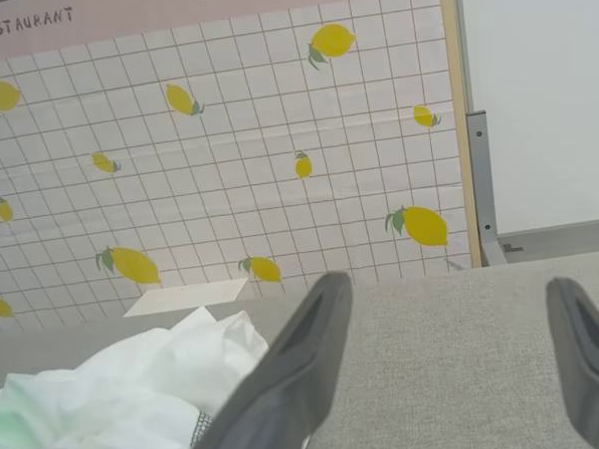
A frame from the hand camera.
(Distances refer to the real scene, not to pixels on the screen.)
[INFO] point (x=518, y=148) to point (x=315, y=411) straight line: 105 cm
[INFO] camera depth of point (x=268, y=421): 8 cm
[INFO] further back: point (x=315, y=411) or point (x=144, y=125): point (x=144, y=125)
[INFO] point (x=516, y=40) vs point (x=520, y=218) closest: point (x=516, y=40)
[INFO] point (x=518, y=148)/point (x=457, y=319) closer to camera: point (x=457, y=319)
